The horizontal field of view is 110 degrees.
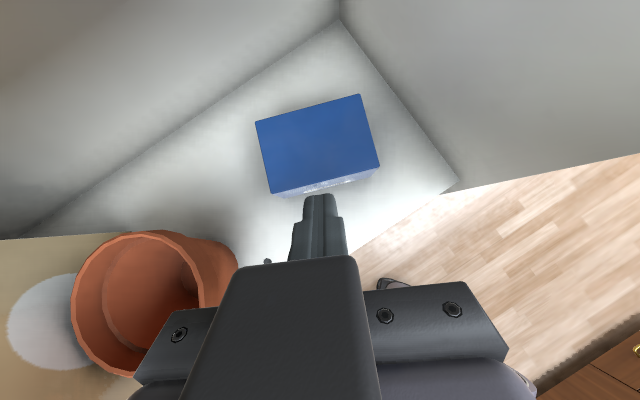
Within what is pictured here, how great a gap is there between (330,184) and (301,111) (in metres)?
0.074

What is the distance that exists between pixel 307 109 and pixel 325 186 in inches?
3.00

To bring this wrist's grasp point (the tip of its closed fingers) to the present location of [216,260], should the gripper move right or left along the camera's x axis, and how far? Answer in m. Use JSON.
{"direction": "left", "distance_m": 0.091}

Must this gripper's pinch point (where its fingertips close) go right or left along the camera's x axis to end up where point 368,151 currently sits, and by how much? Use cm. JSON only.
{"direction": "right", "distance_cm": 4.1}

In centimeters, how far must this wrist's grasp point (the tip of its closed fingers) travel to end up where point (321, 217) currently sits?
3.1

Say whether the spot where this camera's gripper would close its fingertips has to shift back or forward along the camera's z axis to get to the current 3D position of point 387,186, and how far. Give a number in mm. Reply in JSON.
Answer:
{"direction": "forward", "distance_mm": 87}

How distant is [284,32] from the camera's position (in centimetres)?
23.7

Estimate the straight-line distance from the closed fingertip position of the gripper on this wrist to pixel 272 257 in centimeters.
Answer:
11.8

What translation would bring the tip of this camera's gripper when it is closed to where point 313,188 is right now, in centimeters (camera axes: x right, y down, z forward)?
(-0.8, -2.0, 7.1)

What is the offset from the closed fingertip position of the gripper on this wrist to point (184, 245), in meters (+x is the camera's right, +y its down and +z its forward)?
(-0.099, 0.025, 0.006)

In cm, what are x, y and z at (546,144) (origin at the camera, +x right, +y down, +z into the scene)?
(13.9, -3.4, 13.9)

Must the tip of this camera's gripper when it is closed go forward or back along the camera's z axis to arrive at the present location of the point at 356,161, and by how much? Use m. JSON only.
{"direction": "forward", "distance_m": 0.041}

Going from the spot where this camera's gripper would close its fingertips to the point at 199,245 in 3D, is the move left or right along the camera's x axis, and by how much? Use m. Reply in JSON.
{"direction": "left", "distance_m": 0.102}

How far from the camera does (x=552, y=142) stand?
0.136 meters

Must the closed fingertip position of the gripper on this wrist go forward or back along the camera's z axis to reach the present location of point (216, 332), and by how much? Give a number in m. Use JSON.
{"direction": "back", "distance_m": 0.115}

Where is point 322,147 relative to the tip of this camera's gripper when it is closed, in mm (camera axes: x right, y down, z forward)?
(1, -55, 44)

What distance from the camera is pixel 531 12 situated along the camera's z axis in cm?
10.9

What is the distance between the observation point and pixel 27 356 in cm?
13.7

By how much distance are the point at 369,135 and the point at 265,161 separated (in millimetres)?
96

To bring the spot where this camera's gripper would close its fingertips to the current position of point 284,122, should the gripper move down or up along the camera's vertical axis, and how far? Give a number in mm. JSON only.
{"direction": "up", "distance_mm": 78}
